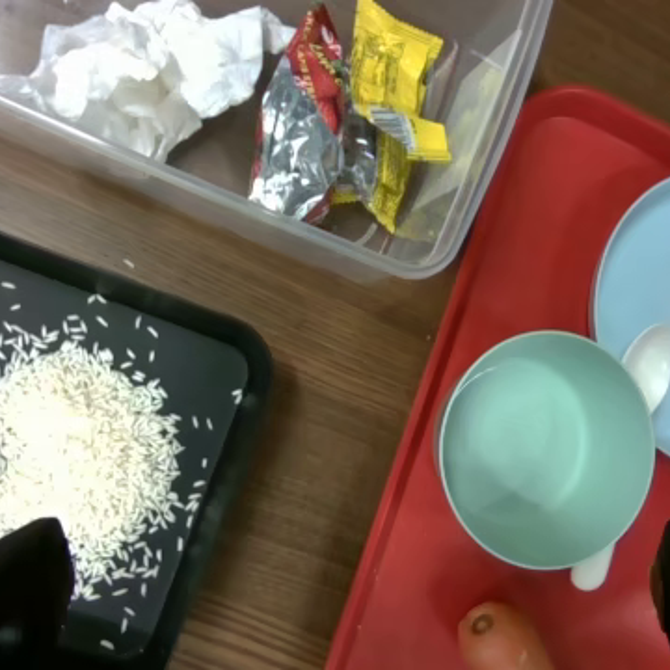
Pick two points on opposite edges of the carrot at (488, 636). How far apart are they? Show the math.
Actual size ≈ 4.1 cm
Opposite edges: (458, 636), (538, 636)
Size in the image = 538 − 458 = 80 px
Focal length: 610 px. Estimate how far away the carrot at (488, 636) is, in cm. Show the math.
Depth = focal length × actual size ÷ size in the image = 610 × 4.1 ÷ 80 = 31.3 cm
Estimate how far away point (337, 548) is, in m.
0.327
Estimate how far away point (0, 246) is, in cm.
29.0
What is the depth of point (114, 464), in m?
0.300
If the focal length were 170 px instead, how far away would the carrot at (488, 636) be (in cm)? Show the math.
Depth = focal length × actual size ÷ size in the image = 170 × 4.1 ÷ 80 = 8.7 cm
